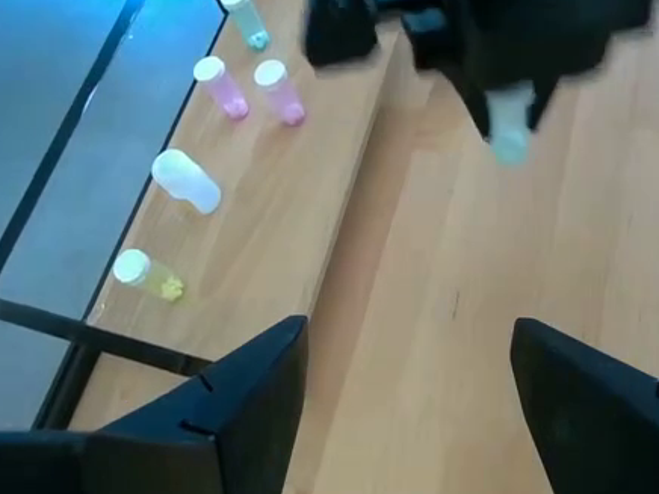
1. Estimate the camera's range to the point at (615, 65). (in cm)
Approx. 44.7 cm
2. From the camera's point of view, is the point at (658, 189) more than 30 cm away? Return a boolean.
True
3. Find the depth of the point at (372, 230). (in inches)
Approx. 17.8 in
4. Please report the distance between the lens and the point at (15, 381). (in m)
Approx. 1.551 m
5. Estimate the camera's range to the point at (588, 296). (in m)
Approx. 0.378 m
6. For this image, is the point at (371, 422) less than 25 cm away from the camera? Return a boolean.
False
